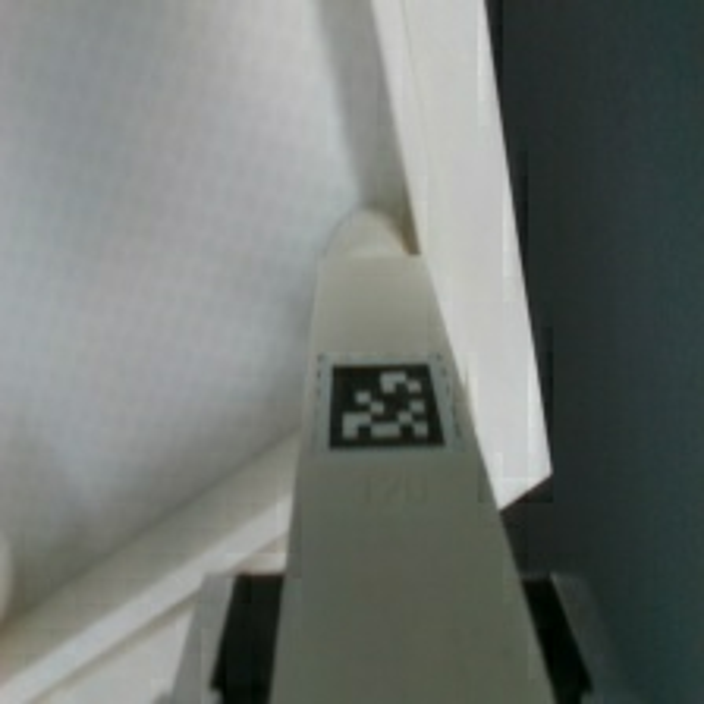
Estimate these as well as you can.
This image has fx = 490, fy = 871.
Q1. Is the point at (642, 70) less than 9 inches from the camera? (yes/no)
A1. Yes

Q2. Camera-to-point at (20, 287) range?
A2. Roughly 6.7 inches

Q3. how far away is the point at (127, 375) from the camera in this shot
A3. Roughly 7.0 inches

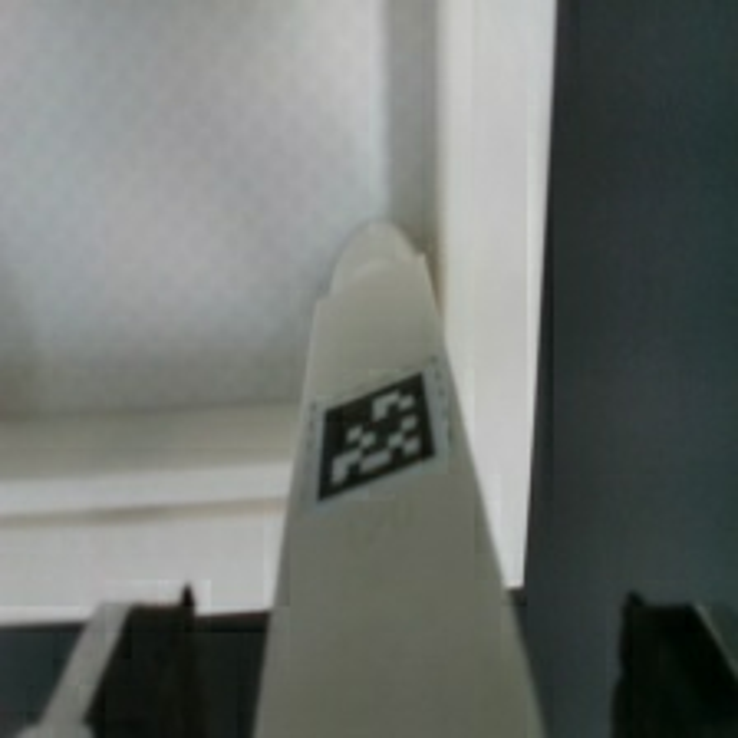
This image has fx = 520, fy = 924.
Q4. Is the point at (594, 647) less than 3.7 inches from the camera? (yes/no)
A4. No

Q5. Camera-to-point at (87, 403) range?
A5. Roughly 7.2 inches

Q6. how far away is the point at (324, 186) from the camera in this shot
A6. Roughly 6.7 inches

